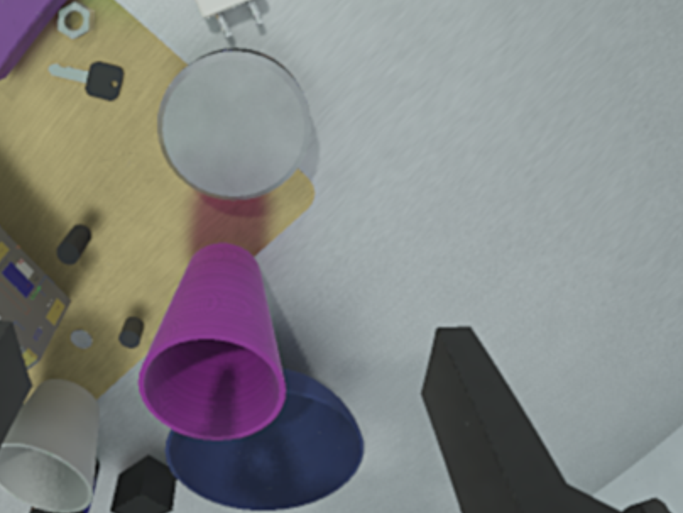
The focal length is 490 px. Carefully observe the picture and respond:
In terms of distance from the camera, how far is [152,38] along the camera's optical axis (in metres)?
0.25

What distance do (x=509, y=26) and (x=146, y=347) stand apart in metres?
0.35

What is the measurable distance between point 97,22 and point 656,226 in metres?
0.45

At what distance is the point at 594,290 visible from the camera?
15.56 inches

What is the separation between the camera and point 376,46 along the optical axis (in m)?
0.28

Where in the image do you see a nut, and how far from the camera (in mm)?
(66, 17), 231 mm

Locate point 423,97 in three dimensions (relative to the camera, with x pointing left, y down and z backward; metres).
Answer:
(-0.053, -0.099, -0.297)

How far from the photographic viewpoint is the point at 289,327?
36.4 cm

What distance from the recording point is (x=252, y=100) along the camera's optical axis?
0.25 meters

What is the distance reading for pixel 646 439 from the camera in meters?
0.54

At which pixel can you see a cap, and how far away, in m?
[73, 244], 0.276 m

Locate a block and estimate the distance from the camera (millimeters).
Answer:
(12, 9), 206 millimeters

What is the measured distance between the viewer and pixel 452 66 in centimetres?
29.0

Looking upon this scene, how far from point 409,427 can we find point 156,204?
0.30 meters

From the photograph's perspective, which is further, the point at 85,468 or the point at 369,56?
the point at 85,468

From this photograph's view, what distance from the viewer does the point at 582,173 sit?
0.34m

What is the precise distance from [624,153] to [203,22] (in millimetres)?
314

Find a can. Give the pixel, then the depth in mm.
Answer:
(234, 124), 253 mm

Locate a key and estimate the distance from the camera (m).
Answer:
(95,78), 0.254 m

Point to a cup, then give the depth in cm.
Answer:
(215, 369), 29.3 cm

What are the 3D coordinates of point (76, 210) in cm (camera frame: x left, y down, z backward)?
(17.5, -3.1, -29.4)
